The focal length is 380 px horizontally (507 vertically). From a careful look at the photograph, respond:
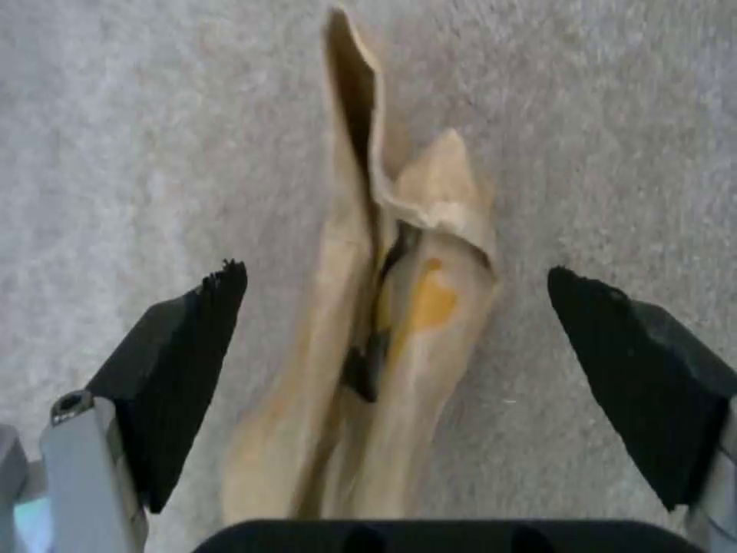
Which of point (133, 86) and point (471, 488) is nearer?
point (471, 488)

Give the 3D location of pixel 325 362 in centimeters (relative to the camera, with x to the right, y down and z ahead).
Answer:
(-1.6, 2.4, 13.6)

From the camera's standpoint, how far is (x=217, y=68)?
0.646 ft

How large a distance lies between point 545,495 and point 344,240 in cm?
12.9

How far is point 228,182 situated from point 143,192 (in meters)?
0.050

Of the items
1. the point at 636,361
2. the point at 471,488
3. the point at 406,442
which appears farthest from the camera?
the point at 471,488

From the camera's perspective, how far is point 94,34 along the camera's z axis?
0.681 ft

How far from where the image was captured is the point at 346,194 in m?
0.124

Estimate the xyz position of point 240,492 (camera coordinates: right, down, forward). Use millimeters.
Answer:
(-53, 66, 152)

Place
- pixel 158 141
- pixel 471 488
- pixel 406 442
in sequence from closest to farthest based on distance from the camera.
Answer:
pixel 406 442 < pixel 471 488 < pixel 158 141

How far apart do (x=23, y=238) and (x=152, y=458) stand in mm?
210

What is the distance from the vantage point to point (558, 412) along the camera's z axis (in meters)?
0.170

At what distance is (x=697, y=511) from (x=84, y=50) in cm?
29.3

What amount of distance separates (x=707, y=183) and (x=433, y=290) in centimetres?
14.2

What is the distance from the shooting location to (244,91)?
194 millimetres

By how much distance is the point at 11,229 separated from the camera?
0.213 m

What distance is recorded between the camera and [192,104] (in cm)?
19.8

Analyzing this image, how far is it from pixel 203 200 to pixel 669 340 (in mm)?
196

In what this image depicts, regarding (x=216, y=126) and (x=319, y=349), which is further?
(x=216, y=126)

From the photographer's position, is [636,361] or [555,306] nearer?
[636,361]

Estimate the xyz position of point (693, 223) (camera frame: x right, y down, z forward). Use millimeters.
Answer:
(141, -17, 163)

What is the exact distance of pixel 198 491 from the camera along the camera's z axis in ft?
0.638

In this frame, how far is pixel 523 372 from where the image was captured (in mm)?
173
